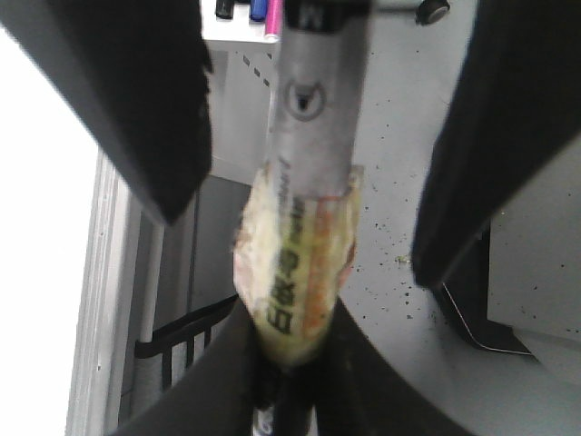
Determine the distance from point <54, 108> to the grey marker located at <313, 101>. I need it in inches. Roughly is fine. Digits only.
8
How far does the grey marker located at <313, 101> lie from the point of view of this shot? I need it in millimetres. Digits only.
72
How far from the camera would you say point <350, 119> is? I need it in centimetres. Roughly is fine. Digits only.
8
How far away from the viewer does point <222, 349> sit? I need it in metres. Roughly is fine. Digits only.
0.08
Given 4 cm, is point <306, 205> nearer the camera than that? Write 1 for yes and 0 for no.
0
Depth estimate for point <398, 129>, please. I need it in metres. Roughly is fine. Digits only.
1.04
